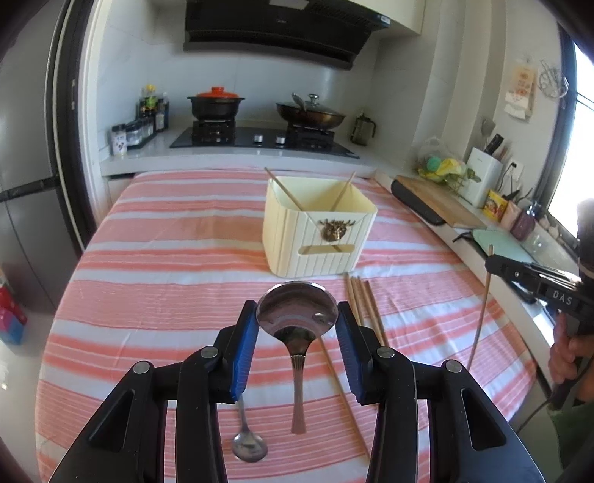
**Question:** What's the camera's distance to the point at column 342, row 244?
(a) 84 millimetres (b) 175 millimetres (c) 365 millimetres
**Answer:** (c)

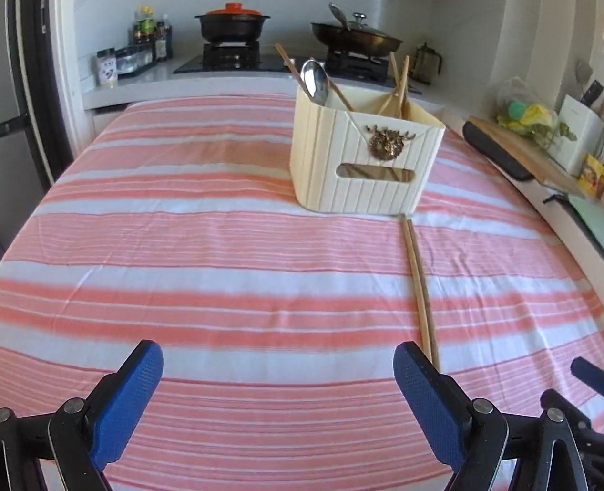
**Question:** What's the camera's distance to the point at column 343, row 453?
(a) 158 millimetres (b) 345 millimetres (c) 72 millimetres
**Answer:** (a)

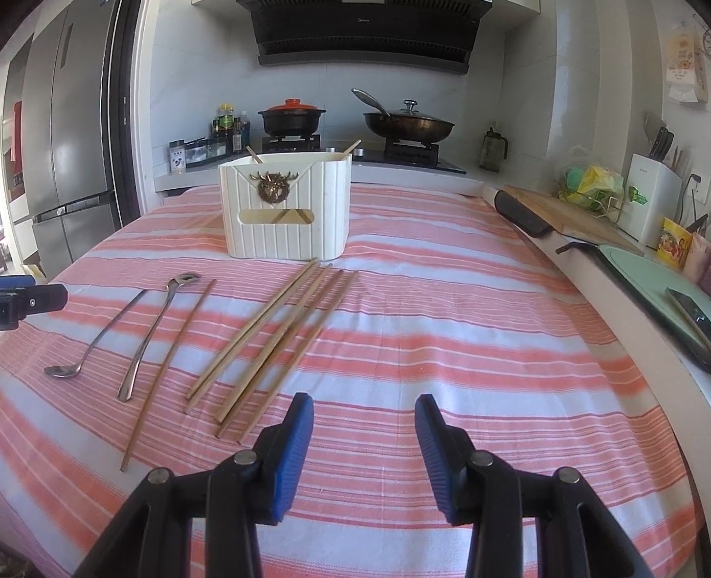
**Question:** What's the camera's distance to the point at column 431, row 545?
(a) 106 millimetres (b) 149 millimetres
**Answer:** (a)

